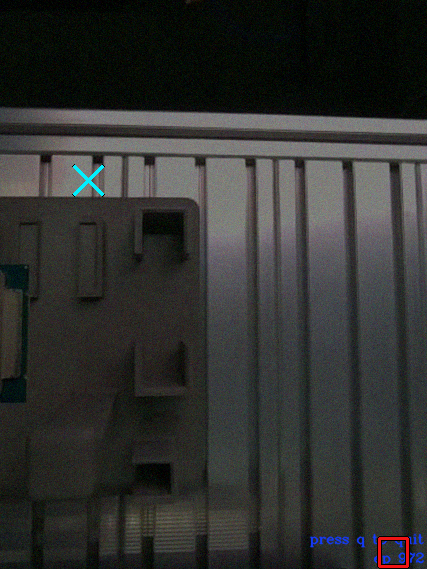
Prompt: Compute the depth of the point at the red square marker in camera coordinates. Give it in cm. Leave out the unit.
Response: 35.7

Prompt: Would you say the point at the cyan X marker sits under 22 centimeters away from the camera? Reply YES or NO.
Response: NO

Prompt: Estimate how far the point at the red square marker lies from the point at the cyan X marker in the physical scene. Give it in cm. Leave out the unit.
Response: 36.5

